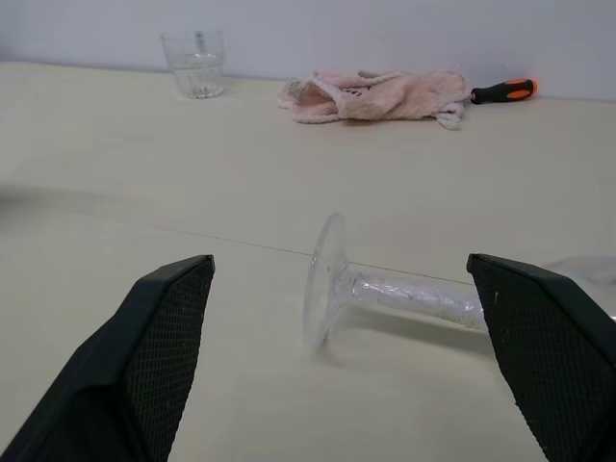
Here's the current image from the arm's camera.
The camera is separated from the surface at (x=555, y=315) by 6.8 centimeters.
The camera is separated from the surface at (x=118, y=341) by 6.1 centimeters.
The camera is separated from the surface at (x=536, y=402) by 7.3 centimeters.
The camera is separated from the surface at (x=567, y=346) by 6.5 centimeters.
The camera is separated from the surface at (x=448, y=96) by 44.6 centimeters.
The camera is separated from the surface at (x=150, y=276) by 7.9 centimeters.
